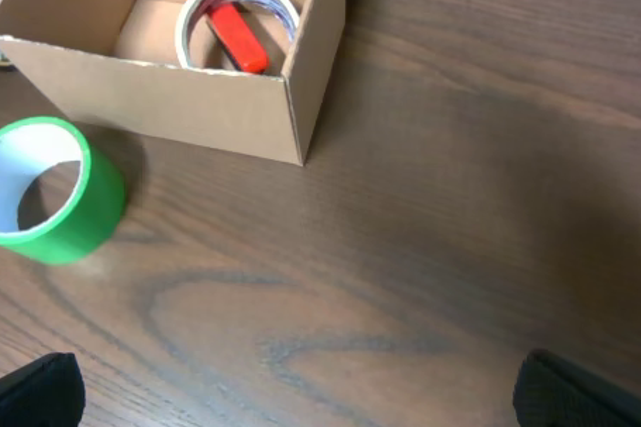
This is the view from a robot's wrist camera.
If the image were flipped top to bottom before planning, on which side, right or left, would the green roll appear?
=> left
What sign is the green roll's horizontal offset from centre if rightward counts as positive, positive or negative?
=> negative
